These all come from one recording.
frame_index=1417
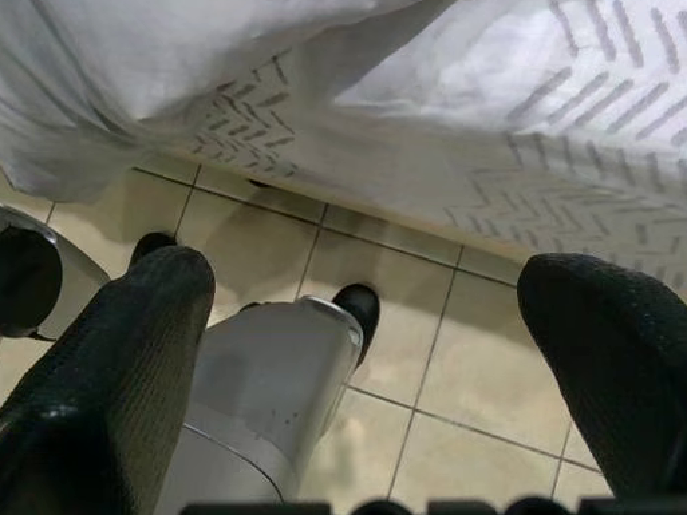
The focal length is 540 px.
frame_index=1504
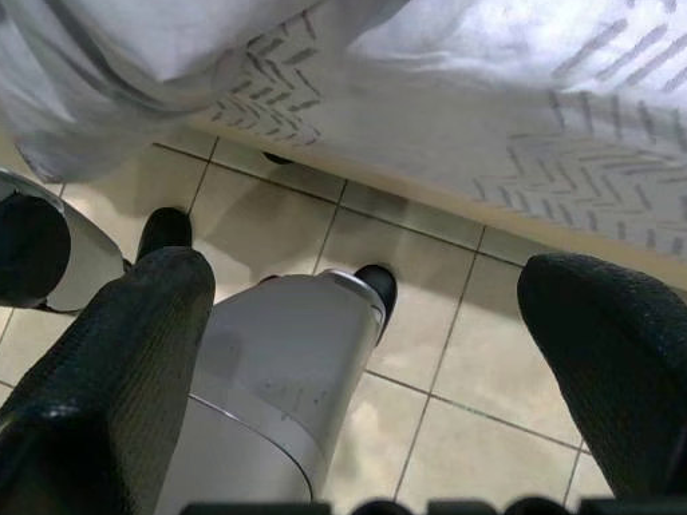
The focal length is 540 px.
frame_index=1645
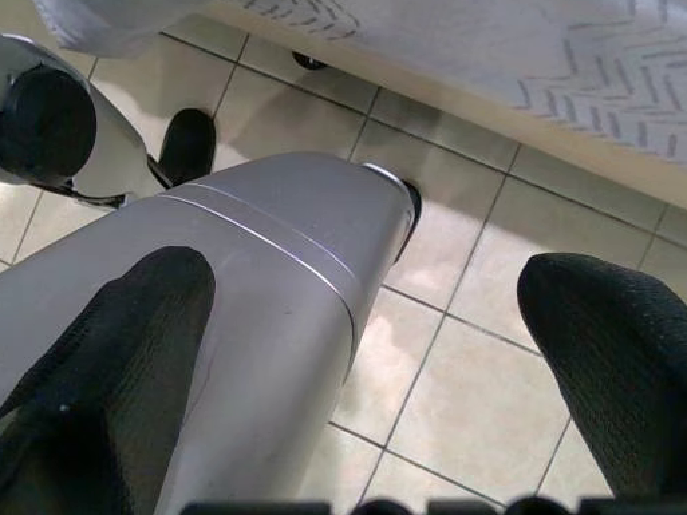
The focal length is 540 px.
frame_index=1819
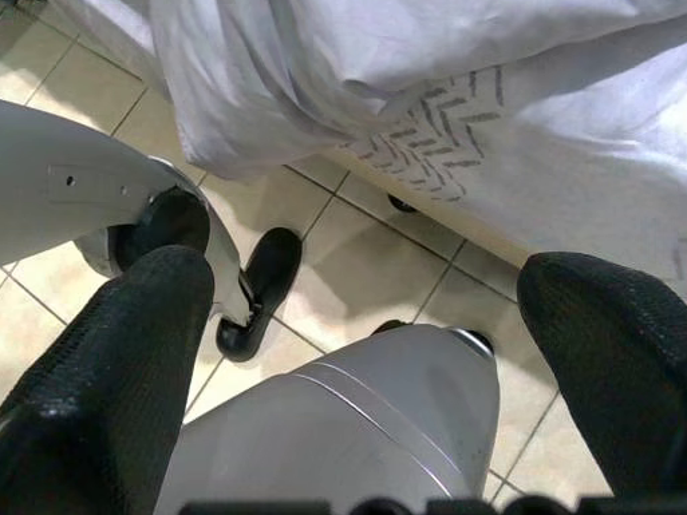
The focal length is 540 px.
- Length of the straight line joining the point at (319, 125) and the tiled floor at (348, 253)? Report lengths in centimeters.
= 43.9
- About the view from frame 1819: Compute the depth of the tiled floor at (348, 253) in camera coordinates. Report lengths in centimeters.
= 76.0
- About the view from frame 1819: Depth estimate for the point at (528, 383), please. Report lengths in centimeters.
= 66.8
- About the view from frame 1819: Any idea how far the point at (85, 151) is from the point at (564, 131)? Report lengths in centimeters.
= 27.7
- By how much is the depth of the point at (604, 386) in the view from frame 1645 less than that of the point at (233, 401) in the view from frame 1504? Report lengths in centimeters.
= 9.1
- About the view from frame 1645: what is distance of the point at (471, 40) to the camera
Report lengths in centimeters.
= 35.2
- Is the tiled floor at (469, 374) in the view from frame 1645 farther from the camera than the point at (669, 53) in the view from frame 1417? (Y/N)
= Y
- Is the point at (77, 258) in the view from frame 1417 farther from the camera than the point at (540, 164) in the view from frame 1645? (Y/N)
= N
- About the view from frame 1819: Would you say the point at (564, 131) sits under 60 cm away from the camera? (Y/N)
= Y
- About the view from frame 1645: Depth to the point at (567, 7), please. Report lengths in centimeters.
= 28.1
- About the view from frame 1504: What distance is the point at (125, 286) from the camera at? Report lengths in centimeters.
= 7.8
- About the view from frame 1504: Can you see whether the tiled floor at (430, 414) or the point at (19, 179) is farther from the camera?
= tiled floor at (430, 414)
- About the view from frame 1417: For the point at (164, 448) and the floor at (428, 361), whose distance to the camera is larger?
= floor at (428, 361)
